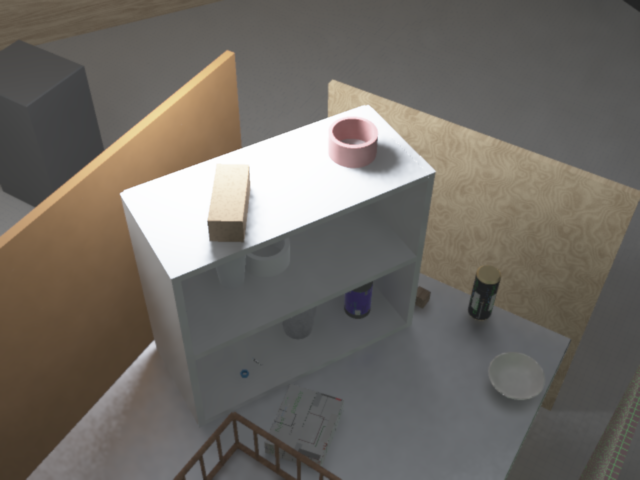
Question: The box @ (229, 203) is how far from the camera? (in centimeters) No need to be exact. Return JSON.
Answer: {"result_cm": 131}

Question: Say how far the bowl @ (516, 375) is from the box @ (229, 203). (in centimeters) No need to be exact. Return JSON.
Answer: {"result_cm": 76}

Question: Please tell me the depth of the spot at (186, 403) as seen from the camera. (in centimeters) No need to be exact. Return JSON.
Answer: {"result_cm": 163}

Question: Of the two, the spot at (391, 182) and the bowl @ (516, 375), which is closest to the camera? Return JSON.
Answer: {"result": "spot at (391, 182)"}

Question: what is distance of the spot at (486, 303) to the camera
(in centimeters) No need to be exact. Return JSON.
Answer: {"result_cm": 173}

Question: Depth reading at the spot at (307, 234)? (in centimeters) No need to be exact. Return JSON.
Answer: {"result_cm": 163}

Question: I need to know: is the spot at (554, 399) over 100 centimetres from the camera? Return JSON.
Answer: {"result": true}

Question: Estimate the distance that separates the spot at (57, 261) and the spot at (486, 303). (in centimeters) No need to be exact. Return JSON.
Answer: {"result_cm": 89}

